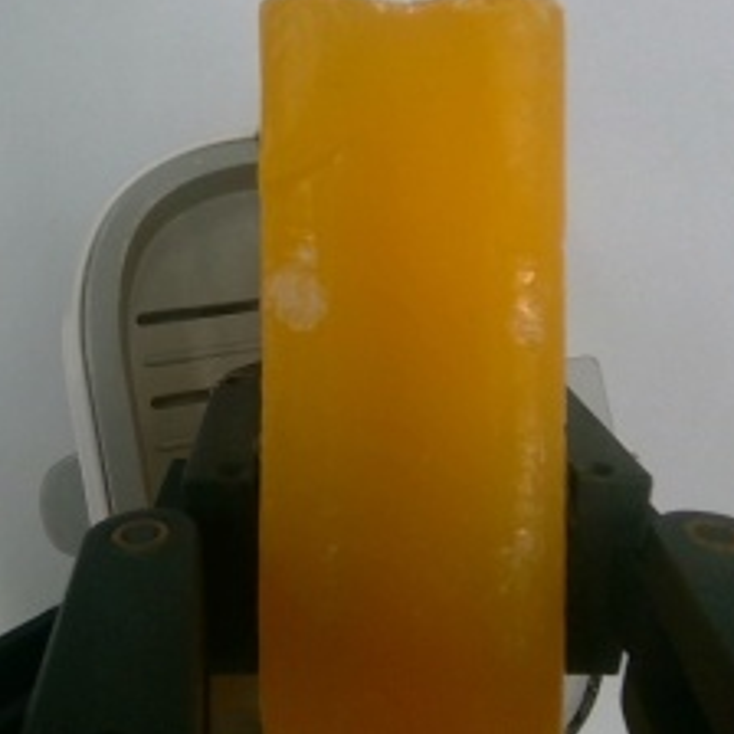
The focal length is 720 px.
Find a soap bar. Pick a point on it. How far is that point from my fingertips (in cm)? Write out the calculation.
Where the fingertips would meet: at (379, 421), depth ≈ 11.2 cm
Soap bar: at (414, 178), depth ≈ 7.0 cm
Forward = object depth - fingertip depth = 7.0 - 11.2 = -4.2 cm
Right of the fingertips ≈ 0.0 cm
Down from the fingertips ≈ -2.6 cm
Distance = sqrt(forward^2 + right^2 + down^2) = sqrt((-4.2)^2 + 0.0^2 + (-2.6)^2) = 4.9 cm
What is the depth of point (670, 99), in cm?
18.7
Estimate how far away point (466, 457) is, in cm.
7.0
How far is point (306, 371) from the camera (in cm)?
7.1
